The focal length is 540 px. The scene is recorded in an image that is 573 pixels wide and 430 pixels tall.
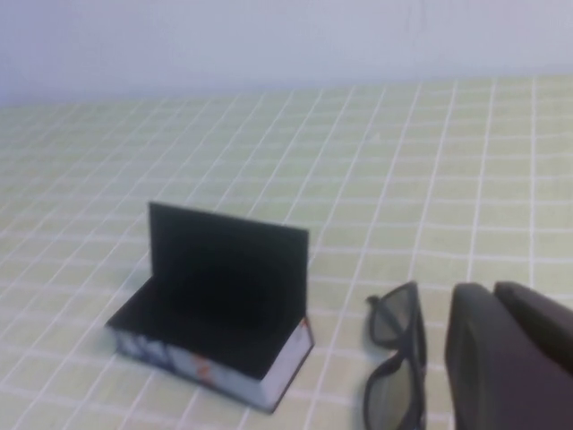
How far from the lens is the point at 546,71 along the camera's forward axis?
726 mm

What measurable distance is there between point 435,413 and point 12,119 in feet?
3.451

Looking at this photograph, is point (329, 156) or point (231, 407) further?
point (329, 156)

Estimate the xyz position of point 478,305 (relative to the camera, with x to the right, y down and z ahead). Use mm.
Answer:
(36, 15, 103)

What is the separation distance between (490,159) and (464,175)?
4.0 centimetres

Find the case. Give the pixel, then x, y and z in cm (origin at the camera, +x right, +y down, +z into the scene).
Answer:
[224,313], at (-5.0, 7.2, 44.9)

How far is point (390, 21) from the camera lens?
0.753 metres

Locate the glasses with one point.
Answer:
(394, 372)

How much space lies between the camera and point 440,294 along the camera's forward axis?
47.2 cm

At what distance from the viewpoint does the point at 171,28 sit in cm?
90.6

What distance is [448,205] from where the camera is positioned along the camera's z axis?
56.6 cm

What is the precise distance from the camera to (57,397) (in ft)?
1.538

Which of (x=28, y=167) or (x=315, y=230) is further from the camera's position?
(x=28, y=167)

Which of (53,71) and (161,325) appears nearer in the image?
(161,325)

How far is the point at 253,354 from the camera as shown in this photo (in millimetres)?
408

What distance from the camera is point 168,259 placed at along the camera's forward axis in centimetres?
47.7

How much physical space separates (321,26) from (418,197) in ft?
1.140

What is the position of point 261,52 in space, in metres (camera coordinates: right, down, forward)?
(-0.037, -0.279, 0.873)

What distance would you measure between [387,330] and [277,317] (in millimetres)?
88
